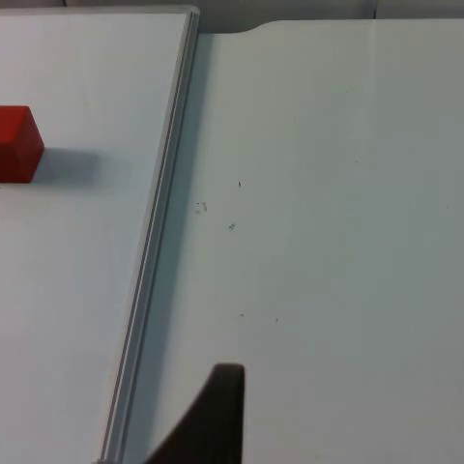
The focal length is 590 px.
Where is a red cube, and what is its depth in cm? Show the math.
Position in the image: (1, 144)
Endpoints: (1, 106), (1, 182)
Apparent span = 182 − 106 = 76 px
True span ≈ 6.6 cm
Distance from the camera = focal length × true span ÷ apparent span = 590 × 6.6 ÷ 76 = 51.2 cm
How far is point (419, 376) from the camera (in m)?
0.416
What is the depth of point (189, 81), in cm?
65.2
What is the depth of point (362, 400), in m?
0.405
